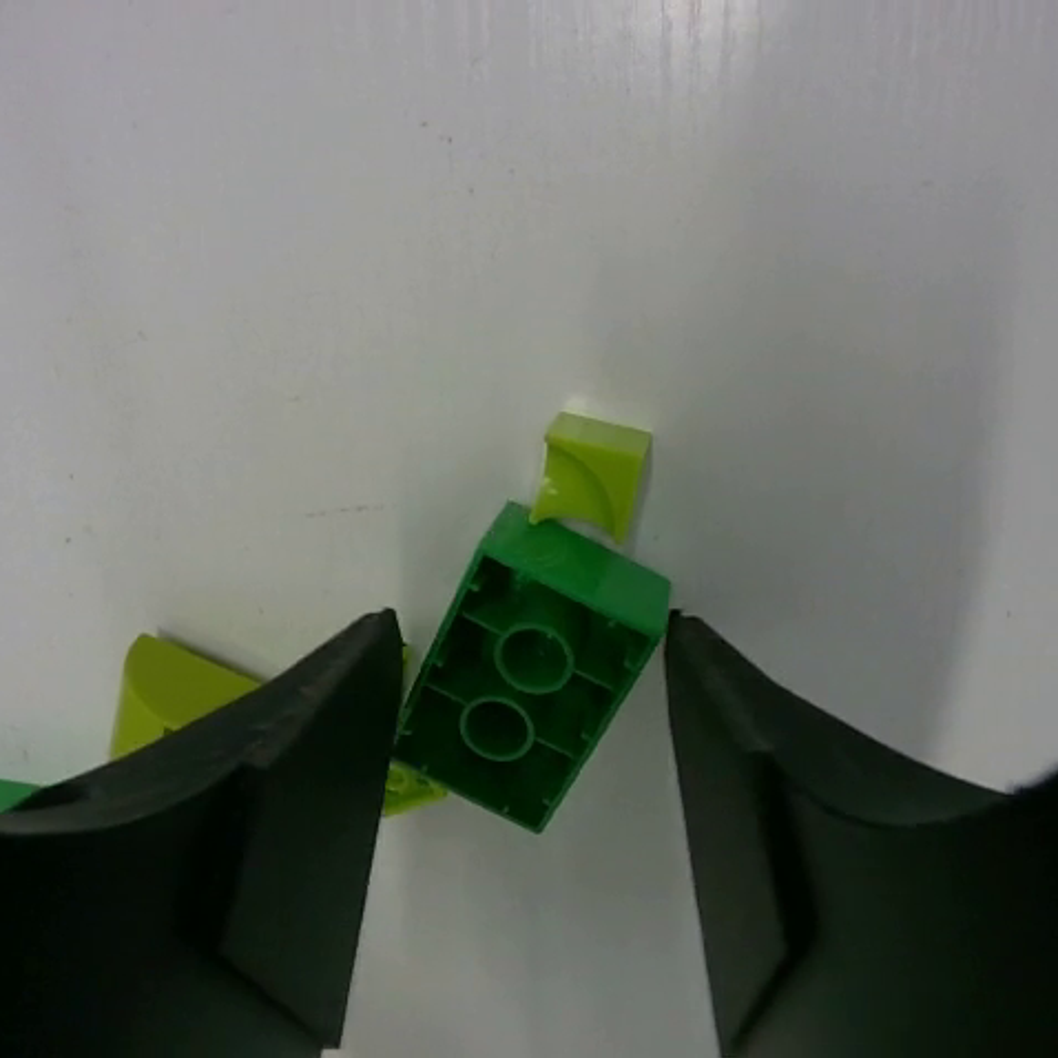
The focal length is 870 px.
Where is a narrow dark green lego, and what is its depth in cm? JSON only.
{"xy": [554, 620], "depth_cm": 13.4}
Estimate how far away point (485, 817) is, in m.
0.182
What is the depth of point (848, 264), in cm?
12.7
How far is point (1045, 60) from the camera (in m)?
0.113
